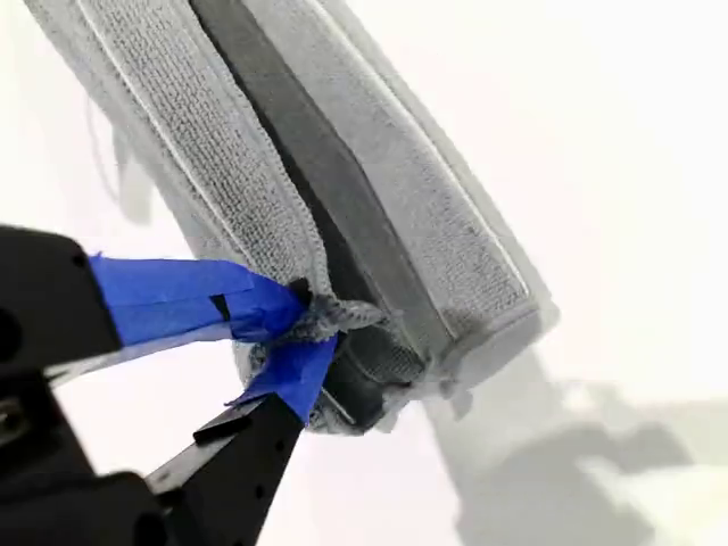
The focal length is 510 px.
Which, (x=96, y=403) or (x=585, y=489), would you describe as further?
(x=96, y=403)

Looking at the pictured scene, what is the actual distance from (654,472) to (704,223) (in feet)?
0.226

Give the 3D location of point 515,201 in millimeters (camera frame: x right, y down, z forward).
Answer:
(45, -21, 156)

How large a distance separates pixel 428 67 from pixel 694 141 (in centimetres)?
8.0

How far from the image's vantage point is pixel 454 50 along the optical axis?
163 mm

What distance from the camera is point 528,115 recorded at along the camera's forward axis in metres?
0.153

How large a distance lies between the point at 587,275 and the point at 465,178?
45mm

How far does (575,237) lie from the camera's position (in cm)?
14.9

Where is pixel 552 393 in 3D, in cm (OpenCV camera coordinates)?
(5.5, 3.6, 15.5)

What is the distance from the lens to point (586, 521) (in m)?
0.153

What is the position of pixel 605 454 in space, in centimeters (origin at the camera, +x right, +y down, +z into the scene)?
(6.8, 5.2, 14.9)

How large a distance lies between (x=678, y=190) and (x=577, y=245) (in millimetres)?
29

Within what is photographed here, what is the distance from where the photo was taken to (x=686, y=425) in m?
0.139

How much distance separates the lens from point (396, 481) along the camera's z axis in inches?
7.37

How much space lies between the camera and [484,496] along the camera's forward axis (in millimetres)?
170

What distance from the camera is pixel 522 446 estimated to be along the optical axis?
6.36 inches

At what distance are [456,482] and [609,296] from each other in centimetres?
8.0

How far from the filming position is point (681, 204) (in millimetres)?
133

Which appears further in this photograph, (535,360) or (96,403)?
(96,403)

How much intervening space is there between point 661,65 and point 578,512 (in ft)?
0.417
